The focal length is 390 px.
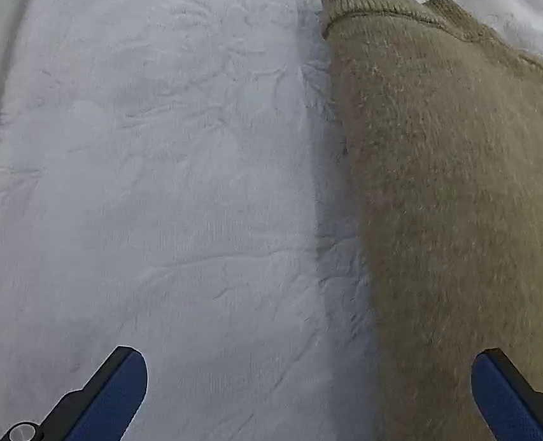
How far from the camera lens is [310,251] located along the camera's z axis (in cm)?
16.2

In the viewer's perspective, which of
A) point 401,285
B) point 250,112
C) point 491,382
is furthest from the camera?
point 250,112

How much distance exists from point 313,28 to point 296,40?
0.013m

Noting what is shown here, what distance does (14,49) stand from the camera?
0.161m

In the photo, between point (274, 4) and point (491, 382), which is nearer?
point (491, 382)

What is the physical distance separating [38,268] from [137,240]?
46mm

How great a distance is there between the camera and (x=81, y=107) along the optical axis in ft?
0.524

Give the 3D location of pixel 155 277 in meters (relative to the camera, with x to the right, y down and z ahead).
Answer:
(-0.046, 0.022, 0.149)

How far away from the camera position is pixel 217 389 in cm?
14.2

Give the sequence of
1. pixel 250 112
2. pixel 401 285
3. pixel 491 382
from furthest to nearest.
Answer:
pixel 250 112 → pixel 401 285 → pixel 491 382

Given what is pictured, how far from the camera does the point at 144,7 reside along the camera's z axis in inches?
7.04

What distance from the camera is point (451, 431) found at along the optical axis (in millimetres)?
115

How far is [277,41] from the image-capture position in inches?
7.21

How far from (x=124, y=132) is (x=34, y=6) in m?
0.112

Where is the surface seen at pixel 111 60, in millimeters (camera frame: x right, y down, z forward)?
(-79, -77, 168)

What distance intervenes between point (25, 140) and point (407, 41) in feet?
0.597

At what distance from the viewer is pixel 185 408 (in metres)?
0.138

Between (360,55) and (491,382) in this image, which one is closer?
(491,382)

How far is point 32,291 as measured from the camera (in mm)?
138

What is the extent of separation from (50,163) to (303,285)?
4.81 inches

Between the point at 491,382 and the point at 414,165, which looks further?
the point at 414,165

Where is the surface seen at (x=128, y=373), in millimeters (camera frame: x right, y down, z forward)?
(-40, 41, 96)

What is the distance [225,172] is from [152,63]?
67mm
